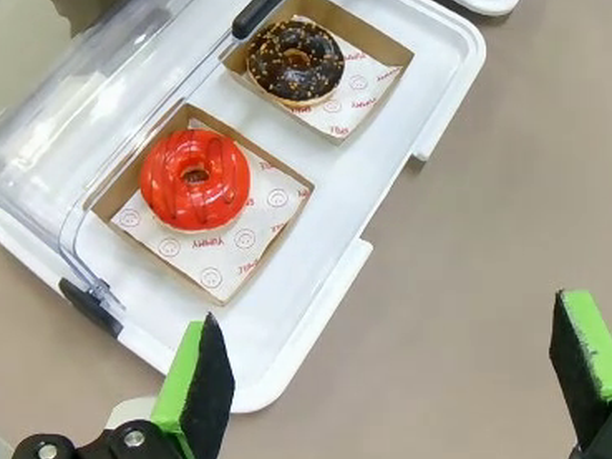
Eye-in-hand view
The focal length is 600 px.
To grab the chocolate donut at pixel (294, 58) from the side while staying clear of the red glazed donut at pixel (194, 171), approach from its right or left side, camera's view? right
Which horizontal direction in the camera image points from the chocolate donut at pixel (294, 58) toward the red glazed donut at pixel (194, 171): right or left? left
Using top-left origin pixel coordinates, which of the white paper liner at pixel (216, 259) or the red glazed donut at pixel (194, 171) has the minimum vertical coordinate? the red glazed donut
